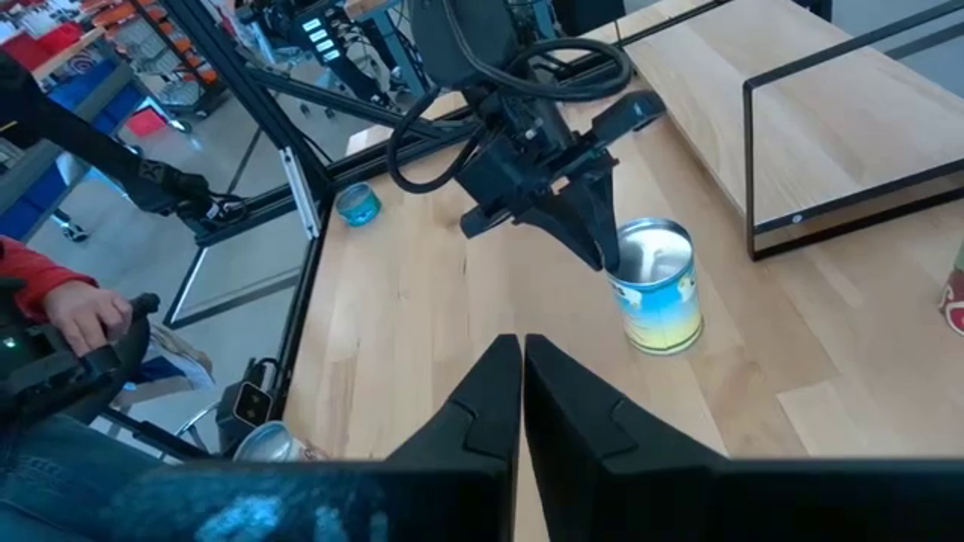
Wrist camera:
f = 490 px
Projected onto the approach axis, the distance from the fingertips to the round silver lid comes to 237 mm.
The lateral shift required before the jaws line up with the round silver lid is 120 mm right.
